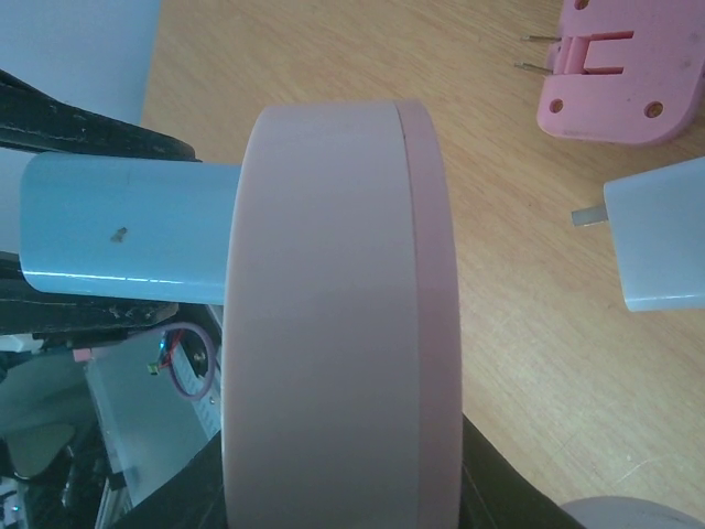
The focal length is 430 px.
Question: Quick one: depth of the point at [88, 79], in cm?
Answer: That's 59.6 centimetres.

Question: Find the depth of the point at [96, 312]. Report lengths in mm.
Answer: I'd estimate 97 millimetres.

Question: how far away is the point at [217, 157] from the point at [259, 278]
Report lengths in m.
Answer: Roughly 0.416 metres in a straight line.

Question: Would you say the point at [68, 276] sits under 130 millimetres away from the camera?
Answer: yep

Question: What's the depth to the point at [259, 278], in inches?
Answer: The camera is 2.3 inches from the point at [259, 278].

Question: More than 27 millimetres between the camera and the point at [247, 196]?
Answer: yep

